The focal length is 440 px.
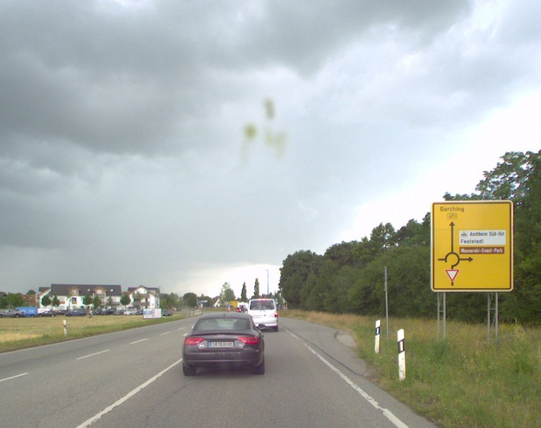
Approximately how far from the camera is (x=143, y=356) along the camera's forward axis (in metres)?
13.1

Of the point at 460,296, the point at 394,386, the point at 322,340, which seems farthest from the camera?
the point at 460,296

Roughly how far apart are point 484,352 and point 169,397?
329 inches

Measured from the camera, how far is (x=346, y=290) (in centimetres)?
4855

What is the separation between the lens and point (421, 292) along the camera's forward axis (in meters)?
32.4

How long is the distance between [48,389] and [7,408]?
1.56 m

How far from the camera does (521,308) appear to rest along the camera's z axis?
68.8 feet

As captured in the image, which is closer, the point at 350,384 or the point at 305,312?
the point at 350,384

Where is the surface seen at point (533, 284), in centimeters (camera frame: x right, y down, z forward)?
(1339, 356, 2249)

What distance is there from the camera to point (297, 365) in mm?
10651

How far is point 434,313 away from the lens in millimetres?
28727

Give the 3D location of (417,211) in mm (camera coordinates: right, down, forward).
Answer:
(4848, -13, 15011)

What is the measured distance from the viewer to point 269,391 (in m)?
7.36

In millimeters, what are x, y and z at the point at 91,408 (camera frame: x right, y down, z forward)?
(-2757, 2915, 6273)

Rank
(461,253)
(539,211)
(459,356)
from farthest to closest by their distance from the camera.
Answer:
(539,211), (461,253), (459,356)

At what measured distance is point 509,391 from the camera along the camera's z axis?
7344 mm

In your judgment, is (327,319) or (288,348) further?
(327,319)

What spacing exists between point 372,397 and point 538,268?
18976 mm

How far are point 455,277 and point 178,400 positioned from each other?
426 inches

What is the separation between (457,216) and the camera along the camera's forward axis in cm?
1480

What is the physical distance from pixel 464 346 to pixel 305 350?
192 inches

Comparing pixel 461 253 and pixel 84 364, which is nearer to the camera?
pixel 84 364

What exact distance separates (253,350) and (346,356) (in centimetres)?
485
